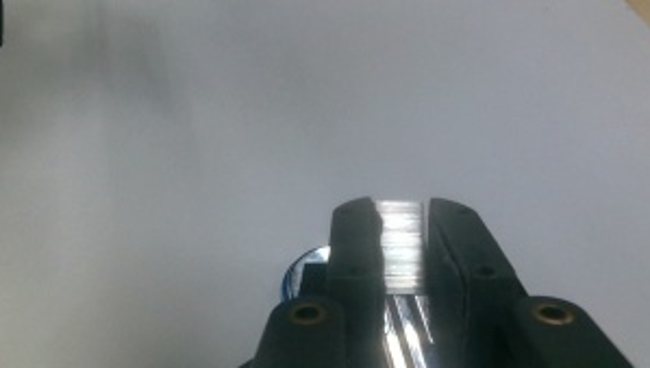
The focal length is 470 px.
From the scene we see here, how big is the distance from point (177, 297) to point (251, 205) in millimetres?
50

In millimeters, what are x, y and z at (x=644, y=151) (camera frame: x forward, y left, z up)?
(230, -163, 17)

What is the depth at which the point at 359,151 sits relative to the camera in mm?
234

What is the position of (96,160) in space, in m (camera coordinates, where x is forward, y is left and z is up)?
(0.233, 0.108, 0.011)

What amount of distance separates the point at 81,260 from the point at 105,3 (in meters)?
0.186

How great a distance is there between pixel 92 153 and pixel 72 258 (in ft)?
0.189

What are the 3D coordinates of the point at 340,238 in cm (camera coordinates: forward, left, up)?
(8.7, -0.3, -1.0)

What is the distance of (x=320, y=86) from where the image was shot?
0.263m

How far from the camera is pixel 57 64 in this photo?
27.6 centimetres

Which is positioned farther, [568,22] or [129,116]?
[568,22]

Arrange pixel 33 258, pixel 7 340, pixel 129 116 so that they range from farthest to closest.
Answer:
pixel 129 116, pixel 33 258, pixel 7 340

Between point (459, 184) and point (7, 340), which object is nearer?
point (7, 340)

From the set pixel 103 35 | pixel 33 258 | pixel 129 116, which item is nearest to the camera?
pixel 33 258

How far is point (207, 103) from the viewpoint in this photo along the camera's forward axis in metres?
0.256

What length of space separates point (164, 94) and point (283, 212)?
0.334 ft

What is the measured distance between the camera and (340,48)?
0.928 ft

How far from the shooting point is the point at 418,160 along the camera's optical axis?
23.0 centimetres

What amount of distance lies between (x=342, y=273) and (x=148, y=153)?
7.22 inches

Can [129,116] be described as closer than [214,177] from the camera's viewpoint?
No

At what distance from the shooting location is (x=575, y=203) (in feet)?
0.694

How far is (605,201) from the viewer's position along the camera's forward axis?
0.696ft

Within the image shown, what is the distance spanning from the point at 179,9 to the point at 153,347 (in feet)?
0.707

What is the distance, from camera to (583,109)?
0.817 ft
